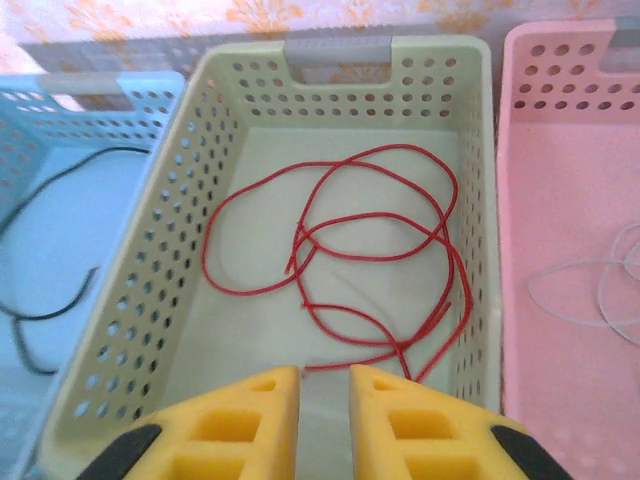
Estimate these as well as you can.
Q1. Would it be wrong to say the part of the blue basket @ column 61, row 117 is in the right half of the picture?
A1. Yes.

Q2. Which way, left or right, is the correct direction to pan the camera to centre the pink basket @ column 570, row 115?
A2. Right.

Q3. If the camera pans left, does the pink basket @ column 570, row 115 leave the frame earlier or later than whatever is at the centre right now?
A3. Earlier.

